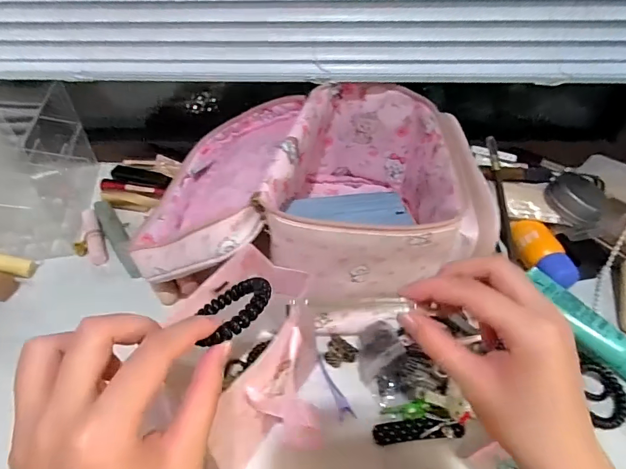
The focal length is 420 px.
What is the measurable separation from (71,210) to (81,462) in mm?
437

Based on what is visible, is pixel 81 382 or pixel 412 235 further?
pixel 412 235

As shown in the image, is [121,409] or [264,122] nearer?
[121,409]

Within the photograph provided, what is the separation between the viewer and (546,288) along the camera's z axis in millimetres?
388

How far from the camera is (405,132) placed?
0.482 metres

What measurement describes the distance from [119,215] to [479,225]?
16.77 inches

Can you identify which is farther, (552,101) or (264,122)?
(552,101)

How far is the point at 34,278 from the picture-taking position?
0.447 metres

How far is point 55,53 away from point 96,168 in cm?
15.8

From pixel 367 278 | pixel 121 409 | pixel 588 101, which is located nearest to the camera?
pixel 121 409

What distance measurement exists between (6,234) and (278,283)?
36.9cm

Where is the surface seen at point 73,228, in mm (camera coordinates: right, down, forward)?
(-286, -7, 503)

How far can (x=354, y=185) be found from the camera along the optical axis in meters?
0.544

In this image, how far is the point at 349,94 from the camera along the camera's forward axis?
1.602ft

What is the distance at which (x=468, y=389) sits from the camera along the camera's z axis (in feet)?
0.742

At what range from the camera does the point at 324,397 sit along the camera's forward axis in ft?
1.154

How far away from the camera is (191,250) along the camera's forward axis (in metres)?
0.346

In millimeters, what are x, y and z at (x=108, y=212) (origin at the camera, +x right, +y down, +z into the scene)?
(-243, -26, 500)

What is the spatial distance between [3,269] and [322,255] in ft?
1.120

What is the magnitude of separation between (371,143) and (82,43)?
1.123ft

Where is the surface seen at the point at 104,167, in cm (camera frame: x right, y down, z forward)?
(-29.8, -9.6, 60.4)

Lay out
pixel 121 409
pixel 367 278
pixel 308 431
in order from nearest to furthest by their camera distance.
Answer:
pixel 121 409, pixel 308 431, pixel 367 278

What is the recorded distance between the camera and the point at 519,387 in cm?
21.3
